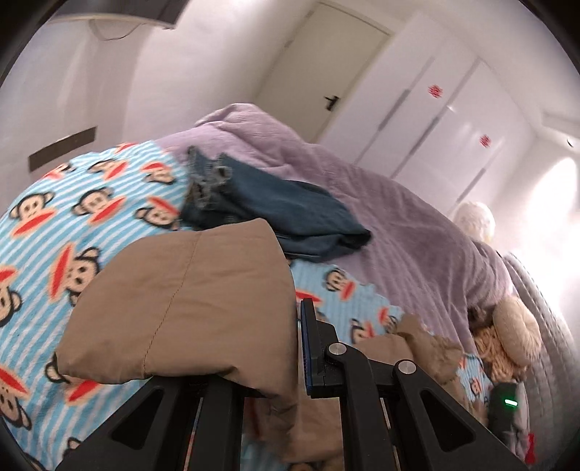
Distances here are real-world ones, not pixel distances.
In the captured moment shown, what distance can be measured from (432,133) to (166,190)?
217.8 centimetres

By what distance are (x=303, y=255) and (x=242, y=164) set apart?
8.99 inches

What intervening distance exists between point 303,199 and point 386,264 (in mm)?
314

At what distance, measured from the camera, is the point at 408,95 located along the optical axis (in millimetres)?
1439

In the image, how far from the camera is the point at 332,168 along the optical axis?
0.820 m

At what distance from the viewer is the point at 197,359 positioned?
0.206 ft

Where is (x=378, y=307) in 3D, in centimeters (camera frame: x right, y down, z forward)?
(17.8, 12.5, 42.8)

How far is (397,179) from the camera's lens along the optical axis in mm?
1964

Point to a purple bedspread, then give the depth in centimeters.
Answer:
[399,225], 87.0 centimeters

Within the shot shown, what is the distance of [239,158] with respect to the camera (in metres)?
0.564

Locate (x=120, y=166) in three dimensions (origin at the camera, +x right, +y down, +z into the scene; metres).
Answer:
(-0.289, -0.135, 0.277)

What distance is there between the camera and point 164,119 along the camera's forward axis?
1119mm

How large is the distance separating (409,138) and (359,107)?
54.2 cm

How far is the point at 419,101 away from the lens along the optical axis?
144.2cm

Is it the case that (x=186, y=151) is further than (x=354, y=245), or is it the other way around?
(x=354, y=245)

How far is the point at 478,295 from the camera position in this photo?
74.8cm

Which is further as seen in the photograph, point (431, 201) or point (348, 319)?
point (431, 201)

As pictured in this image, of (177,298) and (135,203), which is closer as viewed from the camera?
(177,298)
